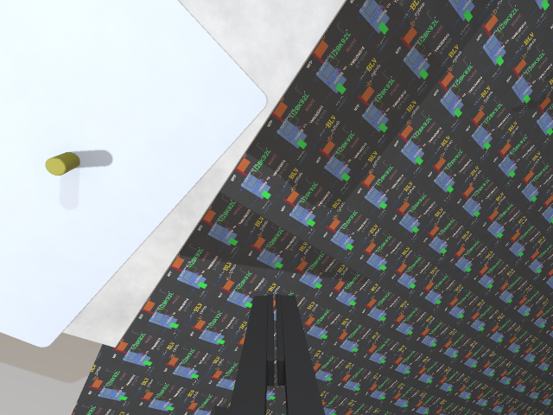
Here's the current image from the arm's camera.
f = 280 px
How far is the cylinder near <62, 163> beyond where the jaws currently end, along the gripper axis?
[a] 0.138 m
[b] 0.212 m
b
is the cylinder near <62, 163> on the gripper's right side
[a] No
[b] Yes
a
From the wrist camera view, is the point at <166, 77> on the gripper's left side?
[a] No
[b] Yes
b
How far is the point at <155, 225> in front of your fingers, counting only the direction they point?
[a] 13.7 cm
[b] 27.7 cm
b
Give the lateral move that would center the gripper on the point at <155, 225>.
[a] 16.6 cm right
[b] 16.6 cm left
b
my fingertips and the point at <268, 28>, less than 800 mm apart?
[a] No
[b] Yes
b
